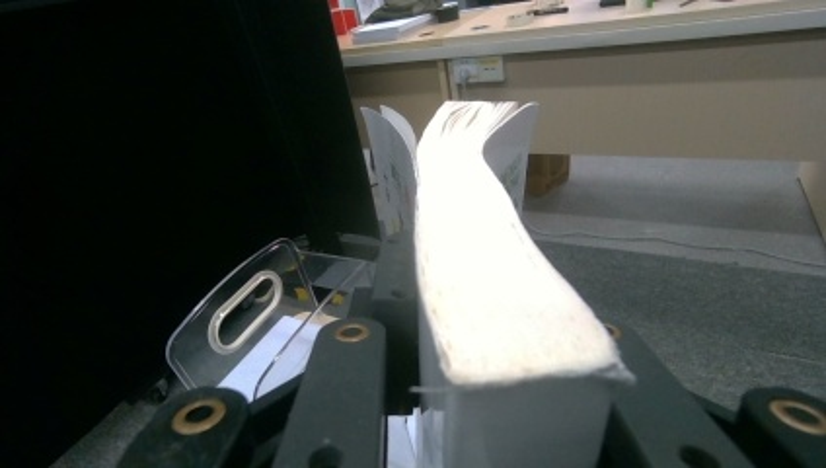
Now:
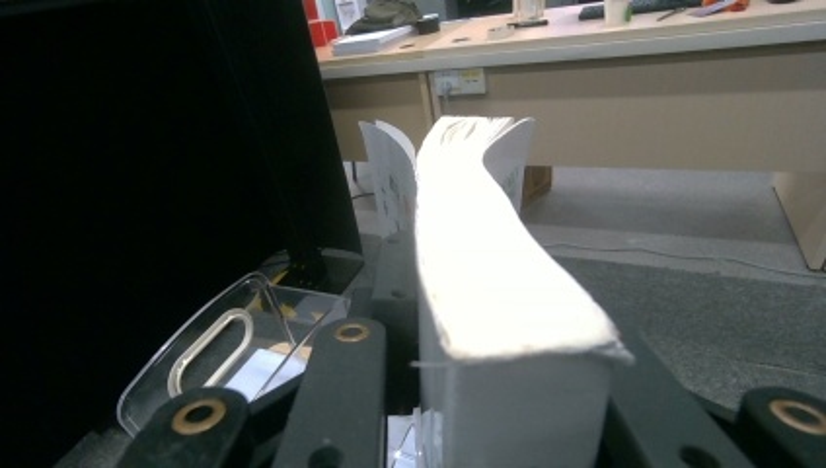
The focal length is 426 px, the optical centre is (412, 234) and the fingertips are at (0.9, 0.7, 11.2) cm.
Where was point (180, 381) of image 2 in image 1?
[217, 333]
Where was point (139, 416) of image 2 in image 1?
[183, 362]
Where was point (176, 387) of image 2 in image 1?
[215, 336]
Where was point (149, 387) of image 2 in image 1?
[191, 335]
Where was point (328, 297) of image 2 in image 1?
[354, 261]
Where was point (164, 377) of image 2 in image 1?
[203, 329]
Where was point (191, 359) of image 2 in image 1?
[228, 313]
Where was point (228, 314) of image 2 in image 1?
[260, 275]
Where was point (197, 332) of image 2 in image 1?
[232, 290]
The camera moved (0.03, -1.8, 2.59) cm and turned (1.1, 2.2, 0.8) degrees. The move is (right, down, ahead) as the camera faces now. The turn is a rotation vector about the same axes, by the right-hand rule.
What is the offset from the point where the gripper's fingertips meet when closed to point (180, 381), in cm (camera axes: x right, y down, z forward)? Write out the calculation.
Same point in image 1: (217, 333)
Lens distortion: small
With the camera's turn undone = (217, 333) rotated by (-1.1, -2.2, -0.8) degrees = (197, 346)
Shift in y = 346 − 381 = -35 px
Pixels from centre = 346 − 234 = 112 px
Depth = (focal length × move down − pixels from centre × move ahead) / shift = (426 × (-1.8) − 112 × 2.59) / (-35) = (-766.8 − 290.08) / (-35) = -1056.88 / (-35) = 30.2 cm
Right of the camera ≈ -16.6 cm
Down from the camera ≈ 10.6 cm
From the fingertips = (right, down, depth) − fingertips = (-16.6, 10.6, 30.2) − (0.9, 0.7, 11.2) = (-17.5, 9.9, 19.0) cm
Would the fingertips close on that exact spot? no
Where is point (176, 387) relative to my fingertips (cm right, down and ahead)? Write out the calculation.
Same point in image 1: (215, 336)
Lens distortion: small
With the camera's turn undone = (215, 336) rotated by (-1.1, -2.2, -0.8) degrees = (195, 350)
Shift in y = 350 − 387 = -37 px
Pixels from centre = 350 − 234 = 116 px
Depth = (focal length × move down − pixels from centre × move ahead) / shift = (426 × (-1.8) − 116 × 2.59) / (-37) = (-766.8 − 300.44) / (-37) = -1067.24 / (-37) = 28.8 cm
Right of the camera ≈ -16.1 cm
Down from the camera ≈ 10.5 cm
From the fingertips = (right, down, depth) − fingertips = (-16.1, 10.5, 28.8) − (0.9, 0.7, 11.2) = (-17.0, 9.8, 17.6) cm
Would the fingertips close on that exact spot? no
